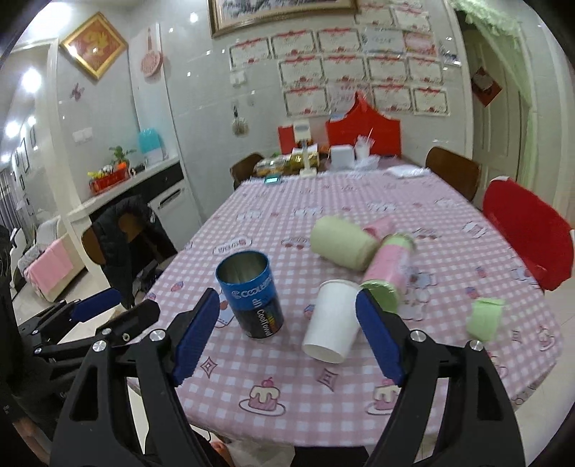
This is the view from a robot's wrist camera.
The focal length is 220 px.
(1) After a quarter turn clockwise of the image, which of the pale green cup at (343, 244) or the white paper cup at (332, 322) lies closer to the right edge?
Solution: the pale green cup
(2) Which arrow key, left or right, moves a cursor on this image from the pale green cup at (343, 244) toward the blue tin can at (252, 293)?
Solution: left
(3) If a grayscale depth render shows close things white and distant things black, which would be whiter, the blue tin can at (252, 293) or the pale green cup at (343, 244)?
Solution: the blue tin can
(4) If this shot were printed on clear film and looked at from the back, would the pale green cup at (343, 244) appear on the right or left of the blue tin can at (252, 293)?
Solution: left
